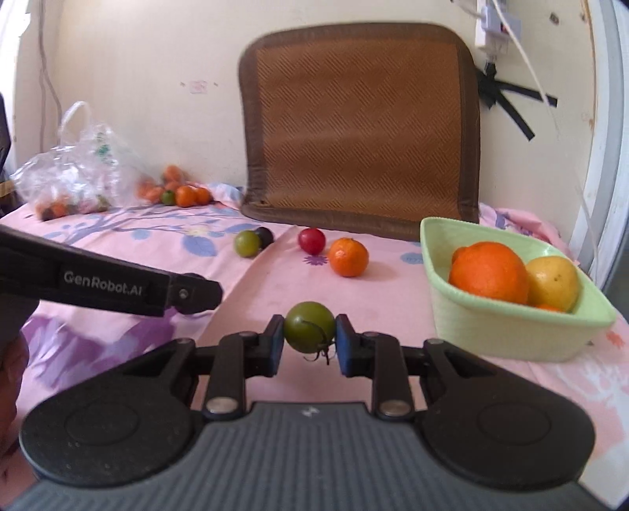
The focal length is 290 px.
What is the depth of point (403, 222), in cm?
39.6
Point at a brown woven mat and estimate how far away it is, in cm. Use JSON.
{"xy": [354, 125], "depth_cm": 41.1}
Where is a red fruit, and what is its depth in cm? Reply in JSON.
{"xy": [312, 240], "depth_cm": 30.3}
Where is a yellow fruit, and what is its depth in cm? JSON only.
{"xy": [554, 280], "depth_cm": 17.1}
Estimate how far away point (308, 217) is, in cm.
41.2
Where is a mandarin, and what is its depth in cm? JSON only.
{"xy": [348, 257], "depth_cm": 25.9}
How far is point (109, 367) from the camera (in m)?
0.144
